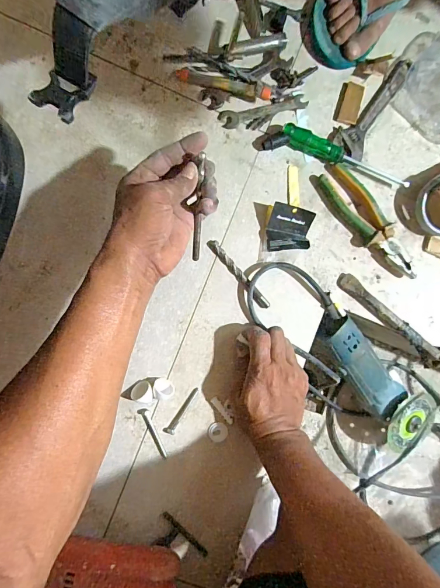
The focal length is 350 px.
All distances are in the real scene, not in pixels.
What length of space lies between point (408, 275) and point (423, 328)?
0.086 m

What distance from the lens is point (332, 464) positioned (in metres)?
0.600

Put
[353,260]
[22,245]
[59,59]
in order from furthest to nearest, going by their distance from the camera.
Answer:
1. [353,260]
2. [22,245]
3. [59,59]

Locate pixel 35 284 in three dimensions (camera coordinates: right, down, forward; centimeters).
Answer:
(-23.8, -1.2, 45.2)

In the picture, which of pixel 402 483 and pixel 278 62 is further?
pixel 402 483

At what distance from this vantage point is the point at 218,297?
48.1cm

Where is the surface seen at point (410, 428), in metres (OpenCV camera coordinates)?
(0.301, 0.213, 0.554)

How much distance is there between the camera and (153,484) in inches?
17.78

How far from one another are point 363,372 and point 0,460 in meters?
0.461

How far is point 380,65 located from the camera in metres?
0.521

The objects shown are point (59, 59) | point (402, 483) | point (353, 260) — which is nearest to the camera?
point (59, 59)

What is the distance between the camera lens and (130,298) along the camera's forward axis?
0.326m

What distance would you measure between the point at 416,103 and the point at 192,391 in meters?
0.543

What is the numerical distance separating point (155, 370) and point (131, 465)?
0.123m

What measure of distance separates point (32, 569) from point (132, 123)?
19.30 inches

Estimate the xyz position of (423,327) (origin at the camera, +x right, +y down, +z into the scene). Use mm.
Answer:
(299, 48, 514)

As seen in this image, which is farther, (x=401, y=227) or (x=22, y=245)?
(x=401, y=227)

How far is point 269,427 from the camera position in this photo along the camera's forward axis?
0.422m

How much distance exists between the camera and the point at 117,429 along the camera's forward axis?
1.481 ft

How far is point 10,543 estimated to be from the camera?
229mm

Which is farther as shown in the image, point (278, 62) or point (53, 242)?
point (278, 62)

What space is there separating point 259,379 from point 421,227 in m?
0.320

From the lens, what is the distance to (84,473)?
0.279 metres
